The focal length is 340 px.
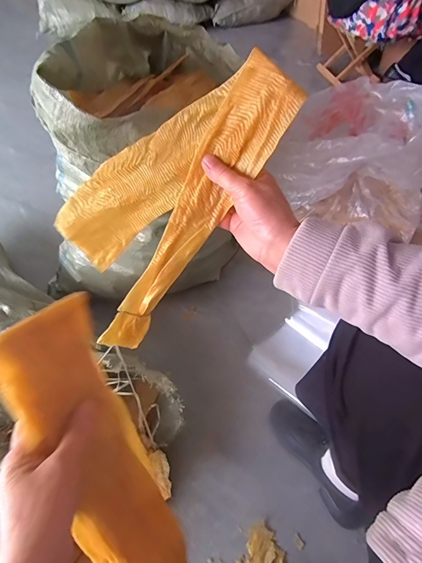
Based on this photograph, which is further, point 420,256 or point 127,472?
point 127,472

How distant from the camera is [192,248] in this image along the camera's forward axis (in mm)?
391

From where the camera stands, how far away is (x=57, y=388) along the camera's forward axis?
0.973 feet

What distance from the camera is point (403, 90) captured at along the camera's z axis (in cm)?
78.0

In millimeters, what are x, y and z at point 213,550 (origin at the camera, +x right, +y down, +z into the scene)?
(5, 481, 613)

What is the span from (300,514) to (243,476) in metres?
0.13

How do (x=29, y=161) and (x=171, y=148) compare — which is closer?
(x=171, y=148)

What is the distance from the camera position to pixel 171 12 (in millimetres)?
2039

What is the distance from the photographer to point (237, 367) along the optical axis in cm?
84.1

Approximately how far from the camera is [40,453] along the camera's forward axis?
0.27 metres

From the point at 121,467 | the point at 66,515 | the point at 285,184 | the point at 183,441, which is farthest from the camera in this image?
the point at 285,184

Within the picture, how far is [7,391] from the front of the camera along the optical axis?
26.1 cm

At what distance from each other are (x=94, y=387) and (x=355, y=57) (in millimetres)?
2038

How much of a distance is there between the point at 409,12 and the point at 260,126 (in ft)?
5.35

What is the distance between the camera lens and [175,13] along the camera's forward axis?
2059 millimetres

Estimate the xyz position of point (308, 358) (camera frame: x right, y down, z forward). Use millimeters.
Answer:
(224, 177, 791)

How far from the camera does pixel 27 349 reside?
0.28m

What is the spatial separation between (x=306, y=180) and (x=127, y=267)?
18.18 inches

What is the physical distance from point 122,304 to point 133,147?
0.587 feet

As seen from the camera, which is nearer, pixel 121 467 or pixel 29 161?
pixel 121 467

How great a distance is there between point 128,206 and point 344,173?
0.55m

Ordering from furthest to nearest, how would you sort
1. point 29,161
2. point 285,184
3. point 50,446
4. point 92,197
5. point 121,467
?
point 29,161
point 285,184
point 92,197
point 121,467
point 50,446

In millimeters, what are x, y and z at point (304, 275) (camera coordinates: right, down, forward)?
(87, -6, 319)
